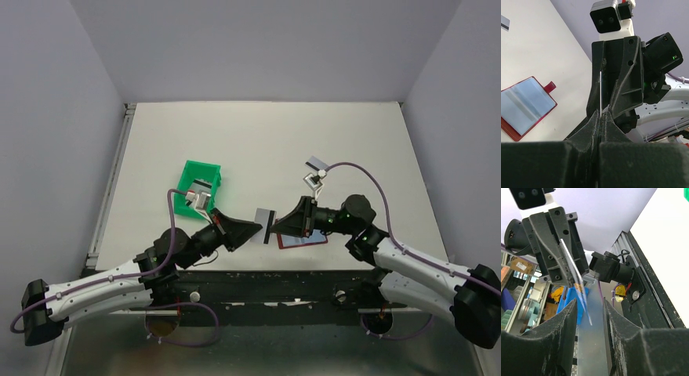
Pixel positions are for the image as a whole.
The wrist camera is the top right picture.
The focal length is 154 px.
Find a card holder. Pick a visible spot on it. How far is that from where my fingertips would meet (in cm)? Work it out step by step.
Where the fingertips would meet: pixel (603, 115), depth: about 14.9 cm
Card holder: pixel (521, 107), depth: about 34.1 cm
Ahead = object depth - fingertip depth = 34.1 - 14.9 = 19.2 cm
Right of the fingertips: about -19.3 cm
Down from the fingertips: about 0.8 cm
Distance = sqrt(ahead^2 + right^2 + down^2) = sqrt(19.2^2 + (-19.3)^2 + 0.8^2) = 27.2 cm
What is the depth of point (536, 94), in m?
0.390
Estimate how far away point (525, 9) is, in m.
0.540
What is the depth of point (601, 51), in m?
0.227
